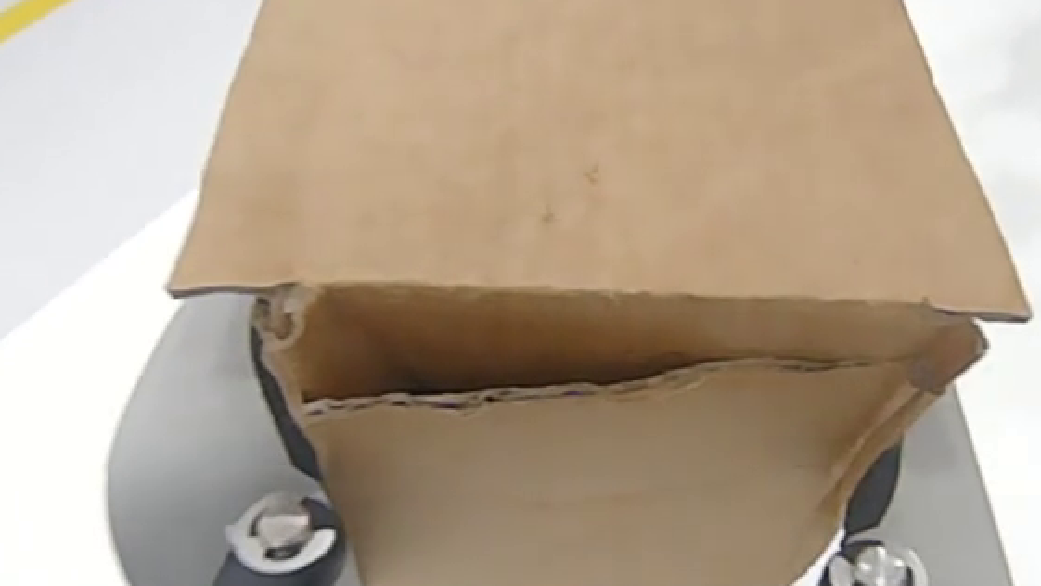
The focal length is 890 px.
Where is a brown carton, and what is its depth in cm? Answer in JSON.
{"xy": [600, 201], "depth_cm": 9.6}
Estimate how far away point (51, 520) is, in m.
0.33
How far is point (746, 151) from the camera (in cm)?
10.3
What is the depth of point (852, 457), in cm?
11.3
